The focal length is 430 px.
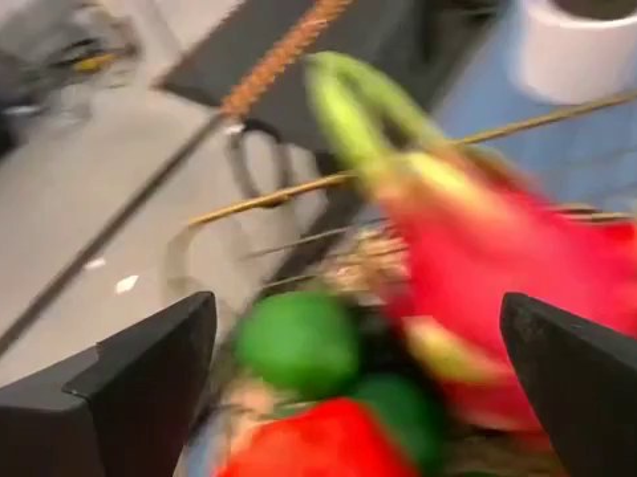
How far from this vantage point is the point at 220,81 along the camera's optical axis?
1.861 meters

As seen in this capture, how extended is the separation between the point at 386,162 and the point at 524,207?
5.7 centimetres

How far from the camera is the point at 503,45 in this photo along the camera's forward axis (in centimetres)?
42.0

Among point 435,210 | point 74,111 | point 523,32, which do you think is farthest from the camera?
point 74,111

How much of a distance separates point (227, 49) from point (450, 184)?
2052 mm

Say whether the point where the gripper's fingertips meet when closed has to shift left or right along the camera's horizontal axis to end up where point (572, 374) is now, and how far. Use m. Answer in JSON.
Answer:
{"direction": "right", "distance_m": 0.038}

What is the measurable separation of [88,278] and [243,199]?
1.947ft

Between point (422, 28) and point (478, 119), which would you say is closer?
point (478, 119)

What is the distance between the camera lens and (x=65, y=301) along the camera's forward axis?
1.426 meters

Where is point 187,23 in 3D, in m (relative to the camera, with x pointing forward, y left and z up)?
(2.178, 0.663, 1.093)

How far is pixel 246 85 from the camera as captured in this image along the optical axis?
5.791 feet

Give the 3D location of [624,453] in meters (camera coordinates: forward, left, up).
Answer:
(0.069, -0.050, -0.035)

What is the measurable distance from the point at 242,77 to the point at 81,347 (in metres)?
1.221

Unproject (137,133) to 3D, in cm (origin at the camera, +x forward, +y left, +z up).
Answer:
(180.7, 76.3, 44.4)

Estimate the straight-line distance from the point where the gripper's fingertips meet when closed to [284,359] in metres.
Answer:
0.099

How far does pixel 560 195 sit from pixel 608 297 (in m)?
0.197

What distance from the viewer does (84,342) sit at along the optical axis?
1.327 m

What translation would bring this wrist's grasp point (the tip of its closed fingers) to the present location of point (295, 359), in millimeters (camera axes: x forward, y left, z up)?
(87, 21, -35)

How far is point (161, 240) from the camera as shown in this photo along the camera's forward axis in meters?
1.474

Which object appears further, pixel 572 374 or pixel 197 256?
pixel 197 256

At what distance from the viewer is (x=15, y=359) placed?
1351 millimetres

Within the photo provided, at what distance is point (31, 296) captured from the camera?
1.474 metres

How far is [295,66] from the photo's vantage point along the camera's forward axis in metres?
1.749

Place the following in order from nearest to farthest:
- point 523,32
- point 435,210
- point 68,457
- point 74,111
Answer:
point 68,457 < point 435,210 < point 523,32 < point 74,111

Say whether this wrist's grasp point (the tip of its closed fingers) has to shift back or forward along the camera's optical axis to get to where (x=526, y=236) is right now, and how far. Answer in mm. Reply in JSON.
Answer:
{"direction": "forward", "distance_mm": 52}

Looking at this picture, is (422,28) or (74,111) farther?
(74,111)

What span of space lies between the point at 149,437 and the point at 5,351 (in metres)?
1.661
